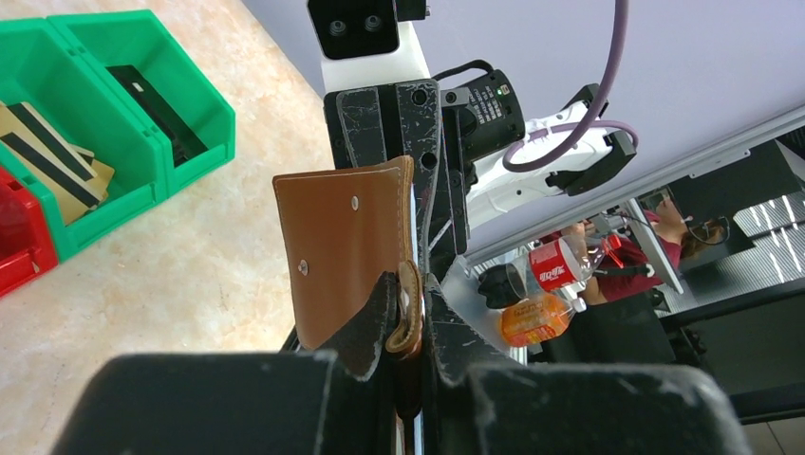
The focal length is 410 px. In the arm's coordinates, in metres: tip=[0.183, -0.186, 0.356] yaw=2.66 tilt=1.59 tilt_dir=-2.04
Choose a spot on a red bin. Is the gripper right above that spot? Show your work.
Red bin: at (28, 260)
Going straight down, the gripper lands at: (89, 445)
Error right in the image: about -0.106 m
Error up in the image: about 0.103 m
Image right, in the arm's axes = (cos(yaw), sin(yaw)) = (cos(2.66), sin(2.66)) = (-0.886, 0.463)
Image up, in the arm's axes = (-sin(yaw), cos(yaw)) = (-0.463, -0.886)
Move = error right * image right + error up * image up = -0.106 * (-0.886, 0.463) + 0.103 * (-0.463, -0.886) = (0.046, -0.140) m
Target = tip + move = (0.183, -0.186) + (0.046, -0.140) = (0.229, -0.326) m
Length of the move = sqrt(0.046^2 + (-0.140)^2) = 0.147 m
Lined up (within 0.02 m)? 0.147 >= 0.02, so no
